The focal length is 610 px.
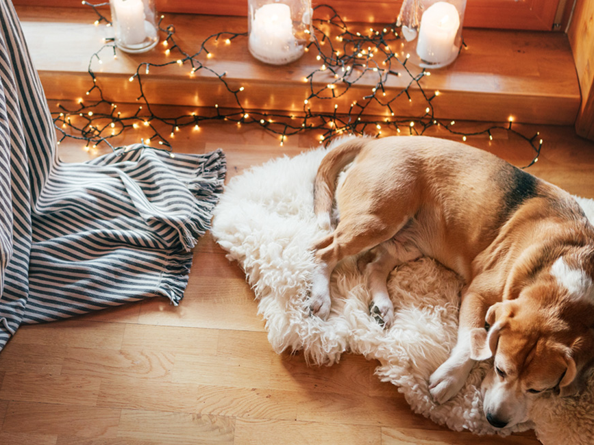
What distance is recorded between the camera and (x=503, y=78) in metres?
2.74

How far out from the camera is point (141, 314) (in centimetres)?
206

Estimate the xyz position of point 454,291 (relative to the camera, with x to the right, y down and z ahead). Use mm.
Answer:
(526, 234, 2108)

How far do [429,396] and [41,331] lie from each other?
49.8 inches

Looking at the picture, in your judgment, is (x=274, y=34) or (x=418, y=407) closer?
(x=418, y=407)

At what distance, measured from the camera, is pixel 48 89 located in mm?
2768

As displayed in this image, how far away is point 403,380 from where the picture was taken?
1.87 m

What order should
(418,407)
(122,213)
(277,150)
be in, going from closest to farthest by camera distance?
(418,407), (122,213), (277,150)

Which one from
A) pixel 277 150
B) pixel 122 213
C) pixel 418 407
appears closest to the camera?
pixel 418 407

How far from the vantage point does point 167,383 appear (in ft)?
6.19

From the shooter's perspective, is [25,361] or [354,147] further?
[354,147]

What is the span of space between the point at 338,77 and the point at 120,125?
101 cm

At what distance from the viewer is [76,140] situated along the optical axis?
263 cm

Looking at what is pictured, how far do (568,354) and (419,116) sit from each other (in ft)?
4.68

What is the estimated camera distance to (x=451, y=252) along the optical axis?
82.8 inches

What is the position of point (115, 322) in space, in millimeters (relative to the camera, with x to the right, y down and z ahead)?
(-620, 341, 2028)

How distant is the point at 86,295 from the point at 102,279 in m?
0.08

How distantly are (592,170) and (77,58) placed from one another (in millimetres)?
2289

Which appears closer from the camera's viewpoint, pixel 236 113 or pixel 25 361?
pixel 25 361

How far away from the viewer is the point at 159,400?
72.6 inches

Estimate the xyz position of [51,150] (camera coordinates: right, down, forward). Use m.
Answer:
(-0.94, -0.27, 2.24)

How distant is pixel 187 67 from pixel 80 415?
5.23 ft

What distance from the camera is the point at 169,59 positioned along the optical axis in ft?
8.99
